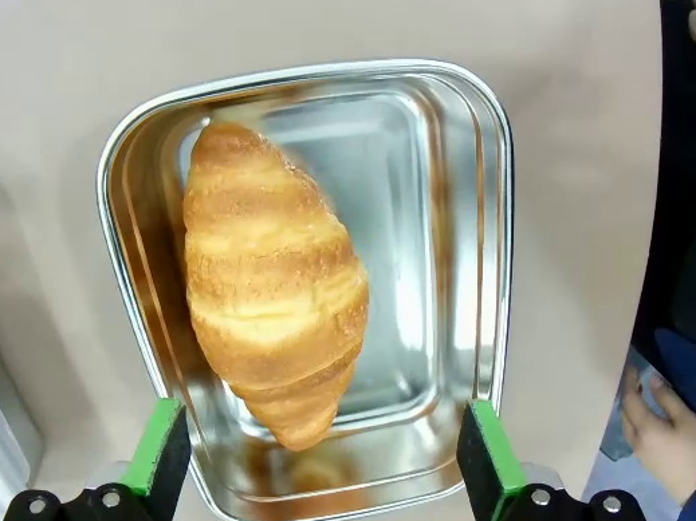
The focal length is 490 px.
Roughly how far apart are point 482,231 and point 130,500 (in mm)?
142

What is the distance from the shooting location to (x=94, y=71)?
0.16 metres

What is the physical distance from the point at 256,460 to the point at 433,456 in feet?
0.28

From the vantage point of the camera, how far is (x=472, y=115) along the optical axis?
0.15m

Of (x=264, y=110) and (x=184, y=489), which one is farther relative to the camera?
(x=184, y=489)

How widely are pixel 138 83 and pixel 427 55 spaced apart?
4.53 inches

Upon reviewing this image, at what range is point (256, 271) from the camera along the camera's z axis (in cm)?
15.5

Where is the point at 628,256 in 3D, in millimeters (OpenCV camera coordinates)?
(154, -3, 236)

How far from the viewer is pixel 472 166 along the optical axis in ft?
0.55

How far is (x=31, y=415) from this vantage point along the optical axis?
0.22m

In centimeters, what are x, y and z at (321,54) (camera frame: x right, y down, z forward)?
(-1.0, -8.0, 17.7)

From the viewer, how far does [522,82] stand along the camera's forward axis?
0.632 ft

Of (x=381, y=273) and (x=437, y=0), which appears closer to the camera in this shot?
(x=437, y=0)

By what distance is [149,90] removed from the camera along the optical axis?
171mm

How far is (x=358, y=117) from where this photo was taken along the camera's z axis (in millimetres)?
185

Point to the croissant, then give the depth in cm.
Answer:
(271, 298), 15.7 cm

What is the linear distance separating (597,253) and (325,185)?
0.15 m

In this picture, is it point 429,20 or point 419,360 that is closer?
point 429,20
